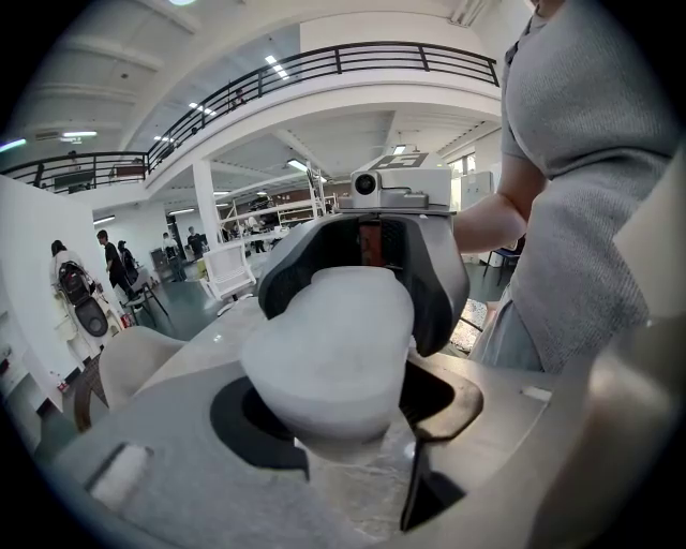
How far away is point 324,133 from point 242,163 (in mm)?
2284

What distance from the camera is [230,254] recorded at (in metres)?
1.469

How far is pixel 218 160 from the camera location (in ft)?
8.768

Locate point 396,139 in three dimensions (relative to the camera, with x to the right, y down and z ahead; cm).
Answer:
(120.4, -308.5, 318.0)

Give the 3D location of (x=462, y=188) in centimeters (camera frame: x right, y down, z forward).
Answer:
(245.1, -169.5, 276.1)

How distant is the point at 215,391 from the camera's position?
216 millimetres

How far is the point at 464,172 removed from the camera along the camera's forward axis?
337.8cm

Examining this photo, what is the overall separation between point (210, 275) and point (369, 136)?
388.1cm

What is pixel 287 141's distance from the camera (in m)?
2.456

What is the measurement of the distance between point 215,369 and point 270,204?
276.9 centimetres

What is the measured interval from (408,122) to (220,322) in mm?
3868

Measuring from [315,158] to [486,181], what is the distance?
398.5 cm

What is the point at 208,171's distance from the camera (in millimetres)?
2115

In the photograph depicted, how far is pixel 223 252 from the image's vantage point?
1386mm

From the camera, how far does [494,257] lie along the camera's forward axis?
207.9 centimetres

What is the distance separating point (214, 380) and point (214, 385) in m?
0.015

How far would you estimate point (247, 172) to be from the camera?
145.94 inches

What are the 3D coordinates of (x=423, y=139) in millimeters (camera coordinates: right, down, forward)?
(1905, -3143, 3099)
